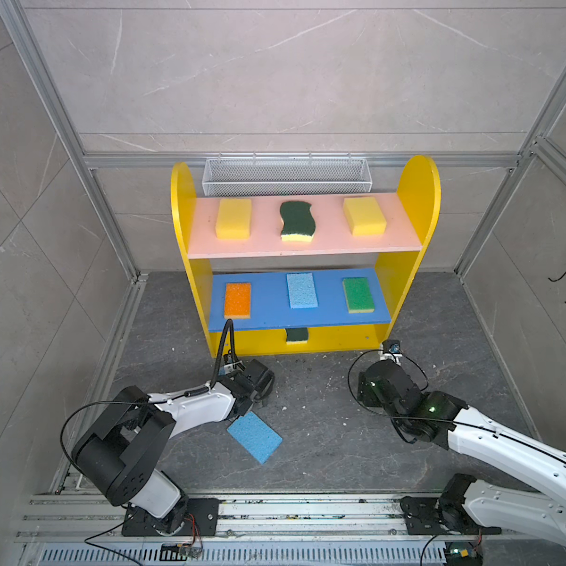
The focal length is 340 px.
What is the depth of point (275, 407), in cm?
91.4
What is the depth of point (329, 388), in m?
0.950
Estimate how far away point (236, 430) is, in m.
0.859
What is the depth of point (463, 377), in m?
0.978
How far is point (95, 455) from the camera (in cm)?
45.4
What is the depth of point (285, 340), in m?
1.019
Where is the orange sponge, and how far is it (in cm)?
(237, 296), 94.7 cm
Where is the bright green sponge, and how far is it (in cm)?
(359, 297), 94.4 cm
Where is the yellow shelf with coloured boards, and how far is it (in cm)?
(302, 274), 100.8 cm
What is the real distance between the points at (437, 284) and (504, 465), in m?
0.802
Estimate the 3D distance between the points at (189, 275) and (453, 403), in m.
0.560
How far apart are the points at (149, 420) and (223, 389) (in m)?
0.200
